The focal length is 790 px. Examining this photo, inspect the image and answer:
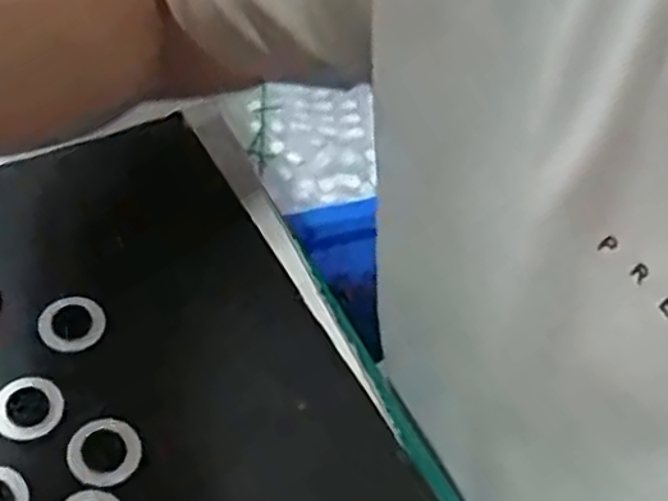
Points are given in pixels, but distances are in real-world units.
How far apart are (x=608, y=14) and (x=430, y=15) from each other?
0.191 ft

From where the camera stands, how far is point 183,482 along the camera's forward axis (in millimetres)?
294

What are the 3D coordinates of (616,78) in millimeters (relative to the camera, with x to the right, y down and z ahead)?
(82, -50, 258)

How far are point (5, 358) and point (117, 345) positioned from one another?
47 mm

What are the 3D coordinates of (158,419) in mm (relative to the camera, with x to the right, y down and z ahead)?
(-71, 68, 307)

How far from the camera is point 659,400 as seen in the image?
11.13 inches

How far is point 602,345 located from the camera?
0.296 m

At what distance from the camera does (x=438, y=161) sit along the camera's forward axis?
0.312 metres

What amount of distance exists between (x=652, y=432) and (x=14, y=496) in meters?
0.228

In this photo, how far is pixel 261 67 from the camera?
1.178 ft

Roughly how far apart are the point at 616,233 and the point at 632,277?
16 millimetres

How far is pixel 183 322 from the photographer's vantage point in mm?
335

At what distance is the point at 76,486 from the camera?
0.923 ft

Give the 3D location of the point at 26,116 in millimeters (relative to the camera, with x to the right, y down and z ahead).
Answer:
(-114, -50, 284)

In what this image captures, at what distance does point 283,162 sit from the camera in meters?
0.921

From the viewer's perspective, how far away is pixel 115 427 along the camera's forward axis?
29.6 cm

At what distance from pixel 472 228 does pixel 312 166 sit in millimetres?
623

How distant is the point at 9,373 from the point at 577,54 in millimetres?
237
